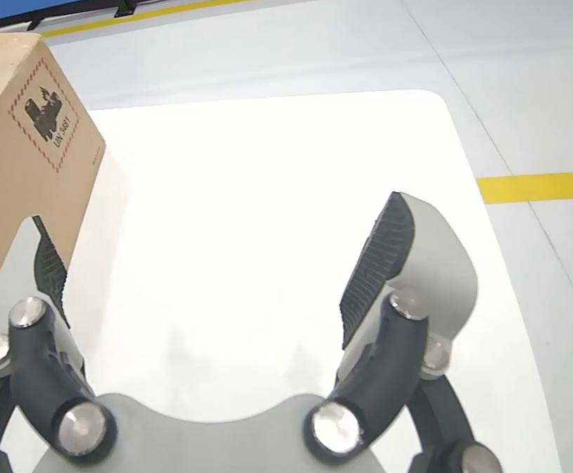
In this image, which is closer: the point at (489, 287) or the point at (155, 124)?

the point at (489, 287)

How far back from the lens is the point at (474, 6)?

1.693 m

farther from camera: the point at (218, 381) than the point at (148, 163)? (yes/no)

no

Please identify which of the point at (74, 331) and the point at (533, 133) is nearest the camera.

the point at (74, 331)

